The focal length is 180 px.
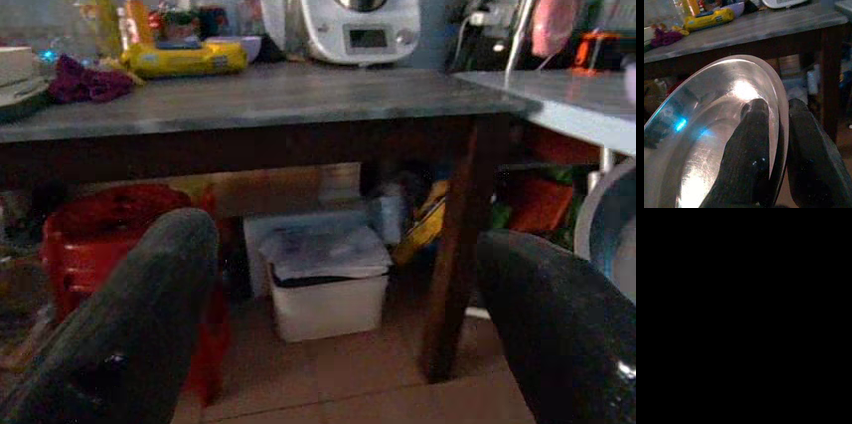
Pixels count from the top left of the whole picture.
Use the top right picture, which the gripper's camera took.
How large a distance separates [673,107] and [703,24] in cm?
77.8

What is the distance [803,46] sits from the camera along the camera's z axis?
0.516 meters

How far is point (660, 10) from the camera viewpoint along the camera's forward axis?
1127mm

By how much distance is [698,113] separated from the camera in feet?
0.610

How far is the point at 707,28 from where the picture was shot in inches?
33.39

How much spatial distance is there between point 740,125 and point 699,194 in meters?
0.094

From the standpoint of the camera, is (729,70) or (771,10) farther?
(771,10)

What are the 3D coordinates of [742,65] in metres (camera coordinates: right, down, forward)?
(-0.004, -0.030, 0.137)

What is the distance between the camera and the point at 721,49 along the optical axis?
55.3 cm

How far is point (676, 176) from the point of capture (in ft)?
0.529

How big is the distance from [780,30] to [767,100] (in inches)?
17.68

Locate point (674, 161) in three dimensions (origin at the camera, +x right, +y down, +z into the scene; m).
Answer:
(-0.070, 0.055, 0.171)

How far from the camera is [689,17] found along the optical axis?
85.8cm

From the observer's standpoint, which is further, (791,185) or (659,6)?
(659,6)

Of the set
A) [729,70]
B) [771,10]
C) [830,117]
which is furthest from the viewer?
[771,10]

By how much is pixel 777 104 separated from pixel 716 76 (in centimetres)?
9.6

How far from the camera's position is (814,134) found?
0.065 m

